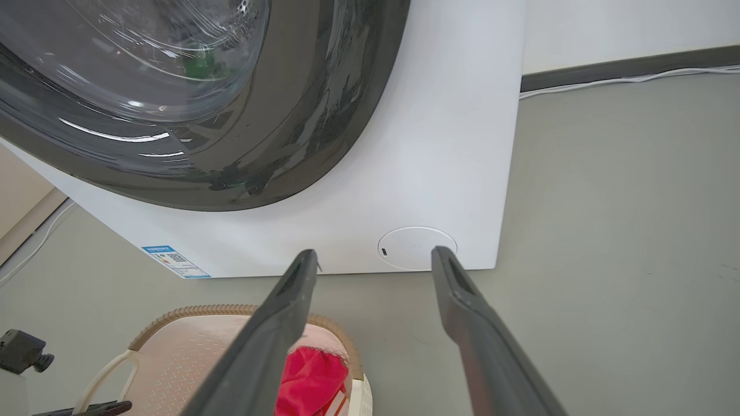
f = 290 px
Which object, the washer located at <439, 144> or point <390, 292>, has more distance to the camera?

point <390, 292>

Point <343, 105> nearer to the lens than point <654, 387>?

yes

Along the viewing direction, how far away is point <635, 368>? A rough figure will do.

0.29 m

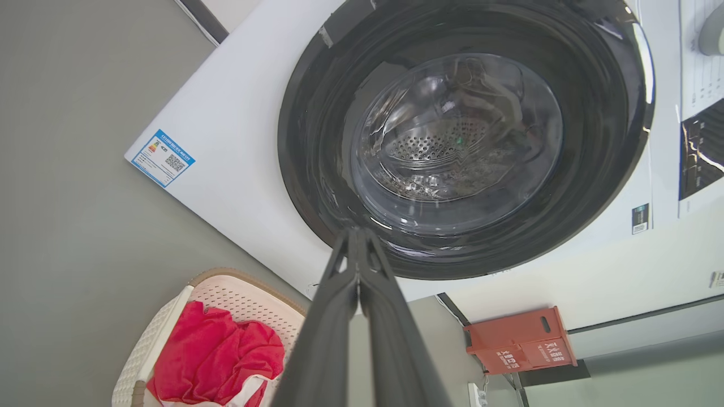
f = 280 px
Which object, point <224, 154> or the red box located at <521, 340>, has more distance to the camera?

the red box located at <521, 340>

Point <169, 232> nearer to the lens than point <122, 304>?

no

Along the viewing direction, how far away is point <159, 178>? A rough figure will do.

0.45 m

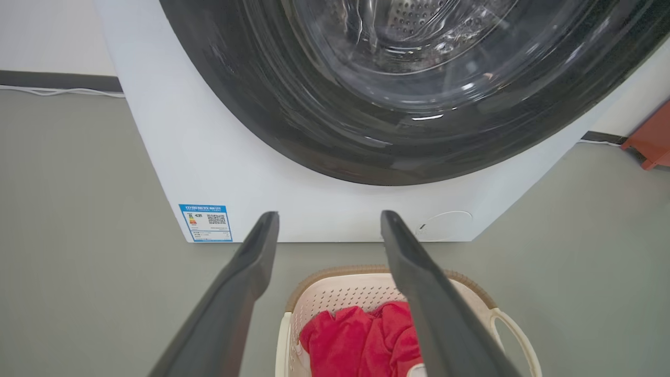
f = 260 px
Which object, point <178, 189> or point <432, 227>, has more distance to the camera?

point <432, 227>

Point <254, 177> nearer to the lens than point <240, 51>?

no

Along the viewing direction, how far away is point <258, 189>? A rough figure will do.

0.36 m

